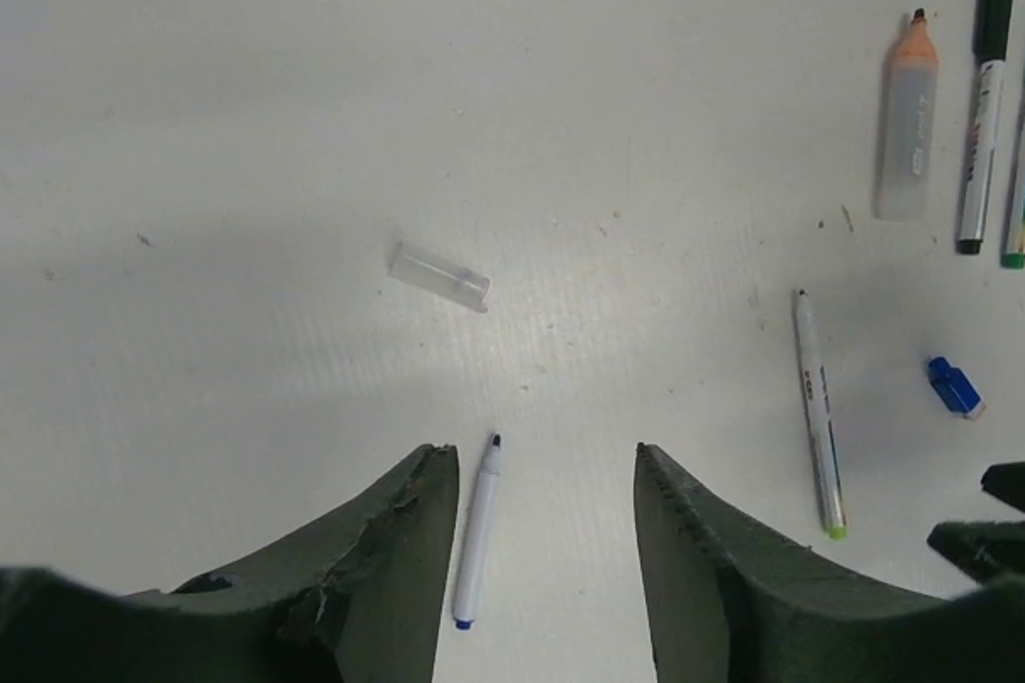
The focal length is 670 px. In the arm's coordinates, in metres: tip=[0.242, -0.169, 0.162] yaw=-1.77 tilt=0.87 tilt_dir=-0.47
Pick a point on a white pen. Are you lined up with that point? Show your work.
White pen: pixel (480, 519)
Going straight down, the gripper lands at: (446, 402)
Gap right in the picture ~ 0.015 m
Gap up in the picture ~ -0.052 m
Picture right, in the arm's axes = (cos(yaw), sin(yaw)) = (cos(-1.77), sin(-1.77)) = (-0.198, -0.980)
Picture up, in the arm's axes = (-sin(yaw), cos(yaw)) = (0.980, -0.198)
Move = gap right * picture right + gap up * picture up = 0.015 * (-0.198, -0.980) + (-0.052) * (0.980, -0.198) = (-0.054, -0.004) m
Goal = tip + move = (0.242, -0.169) + (-0.054, -0.004) = (0.188, -0.173) m
Distance to move = sqrt((-0.054)**2 + (-0.004)**2) = 0.054 m
Lined up (within 0.02 m)? 0.054 >= 0.02, so no
